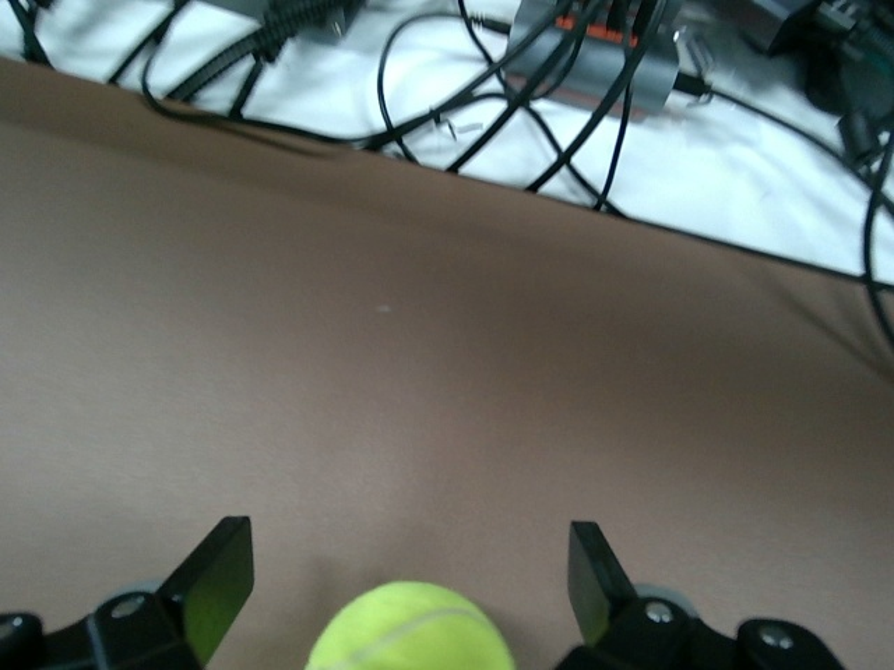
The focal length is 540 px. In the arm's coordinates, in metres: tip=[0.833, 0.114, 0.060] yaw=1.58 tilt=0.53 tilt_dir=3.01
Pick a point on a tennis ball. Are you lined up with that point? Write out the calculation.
Tennis ball: at (408, 630)
Spot straight below the gripper: (411, 543)
Error right in the image ≈ -0.002 m
Error up in the image ≈ -0.026 m
Image right, in the arm's axes = (cos(yaw), sin(yaw)) = (cos(1.58), sin(1.58)) = (-0.009, 1.000)
Image up, in the arm's axes = (-sin(yaw), cos(yaw)) = (-1.000, -0.009)
Move = error right · image right + error up · image up = -0.002 · (-0.009, 1.000) + (-0.026) · (-1.000, -0.009) = (0.026, -0.002) m
New position = tip + move = (0.833, 0.114) + (0.026, -0.002) = (0.859, 0.112) m
Distance to move = √(0.026² + (-0.002)²) = 0.026 m
Lined up (within 0.02 m)? 0.026 ≥ 0.02, so no
